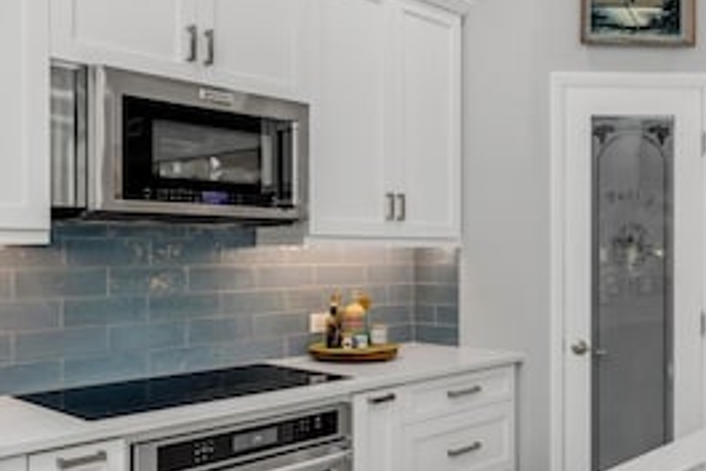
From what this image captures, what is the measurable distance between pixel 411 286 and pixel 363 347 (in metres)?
0.67

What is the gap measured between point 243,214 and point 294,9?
2.44ft

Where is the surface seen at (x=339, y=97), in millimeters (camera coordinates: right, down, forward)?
(-34, -502, 2929)

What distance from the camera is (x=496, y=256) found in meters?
3.28

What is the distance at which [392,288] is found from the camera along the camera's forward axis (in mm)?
3576

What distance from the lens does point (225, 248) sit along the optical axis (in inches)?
117

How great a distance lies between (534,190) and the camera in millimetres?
3190

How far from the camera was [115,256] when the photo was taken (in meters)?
2.66

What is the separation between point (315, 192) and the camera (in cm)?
285

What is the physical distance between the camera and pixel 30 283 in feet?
8.08

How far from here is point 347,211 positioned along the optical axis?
2.95m

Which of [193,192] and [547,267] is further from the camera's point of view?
[547,267]

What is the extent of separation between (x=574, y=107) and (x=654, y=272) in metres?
0.75

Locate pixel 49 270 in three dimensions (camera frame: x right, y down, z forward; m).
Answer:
(-0.89, 0.11, 2.50)

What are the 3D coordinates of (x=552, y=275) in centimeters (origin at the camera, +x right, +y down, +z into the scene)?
(82, 16, 314)

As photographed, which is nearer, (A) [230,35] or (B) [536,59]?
(A) [230,35]

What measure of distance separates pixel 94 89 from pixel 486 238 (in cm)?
171

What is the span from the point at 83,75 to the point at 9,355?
831mm

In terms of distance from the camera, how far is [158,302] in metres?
2.77

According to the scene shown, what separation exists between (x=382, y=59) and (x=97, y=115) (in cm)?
122
